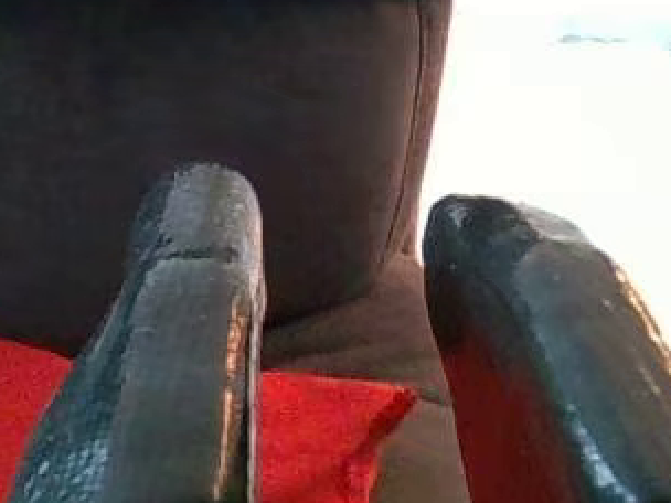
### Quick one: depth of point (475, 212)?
3.7 inches

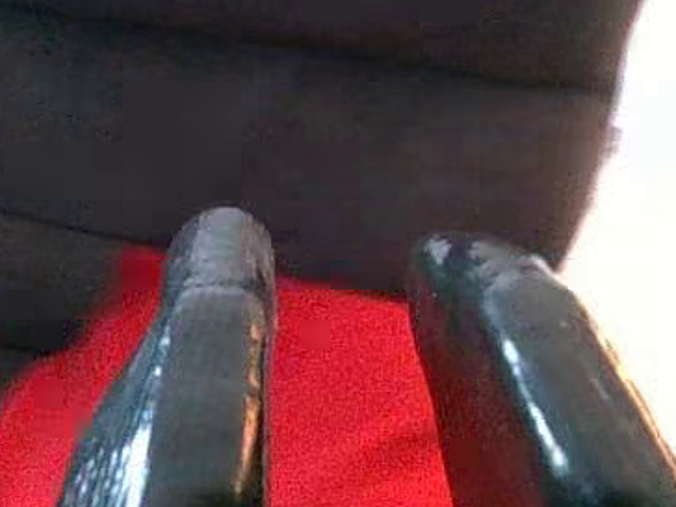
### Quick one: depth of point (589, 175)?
25.1 inches

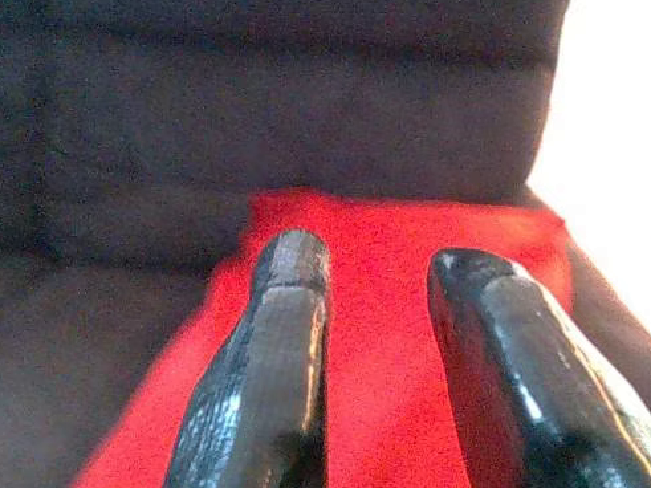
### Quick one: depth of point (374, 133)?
26.1 inches

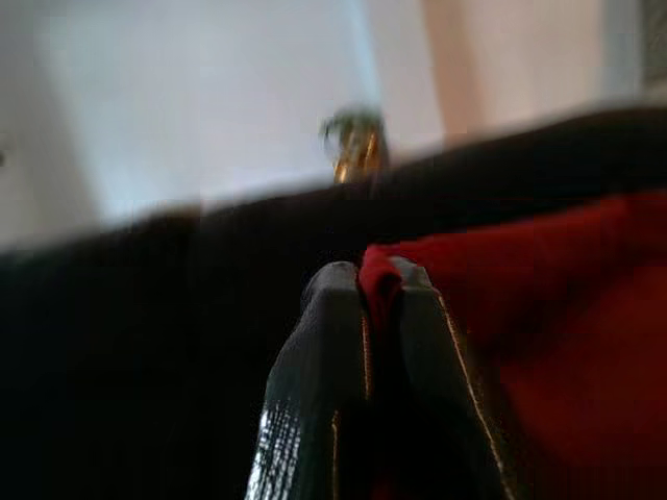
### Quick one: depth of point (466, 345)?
2.6 inches

